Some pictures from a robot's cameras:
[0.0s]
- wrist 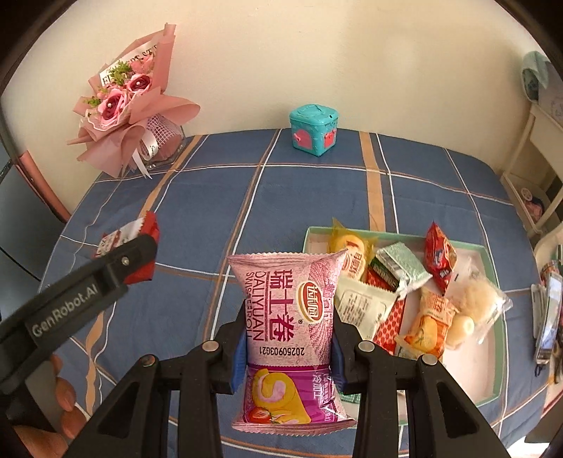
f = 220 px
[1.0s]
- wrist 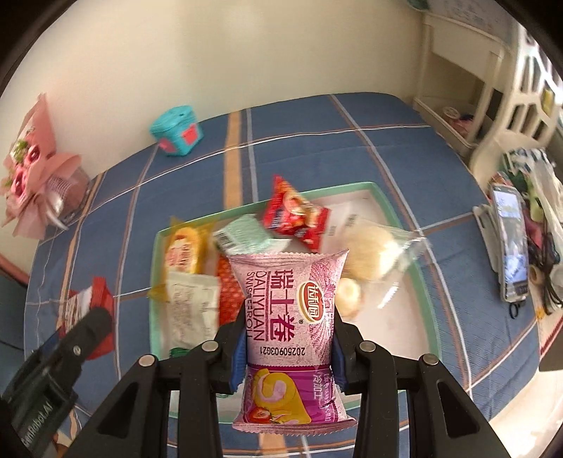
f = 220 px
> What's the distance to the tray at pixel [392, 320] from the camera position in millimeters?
~199 mm
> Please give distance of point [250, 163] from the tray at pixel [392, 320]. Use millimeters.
~297 mm
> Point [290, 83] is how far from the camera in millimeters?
~385 mm
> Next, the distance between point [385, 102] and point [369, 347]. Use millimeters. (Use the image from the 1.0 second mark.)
~536 mm
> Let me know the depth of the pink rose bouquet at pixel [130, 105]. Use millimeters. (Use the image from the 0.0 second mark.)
~235 mm
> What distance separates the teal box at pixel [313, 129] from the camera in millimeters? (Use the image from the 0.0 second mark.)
~350 mm
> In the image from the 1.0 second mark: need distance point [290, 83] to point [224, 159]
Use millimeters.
~253 mm
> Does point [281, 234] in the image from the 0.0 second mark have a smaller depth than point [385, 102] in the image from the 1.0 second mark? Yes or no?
yes
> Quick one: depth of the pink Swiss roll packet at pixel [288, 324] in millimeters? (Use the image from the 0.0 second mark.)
~86 mm
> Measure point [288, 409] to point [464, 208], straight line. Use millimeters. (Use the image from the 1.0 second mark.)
~350 mm
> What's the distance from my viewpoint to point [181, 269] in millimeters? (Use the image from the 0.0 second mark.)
~295 mm
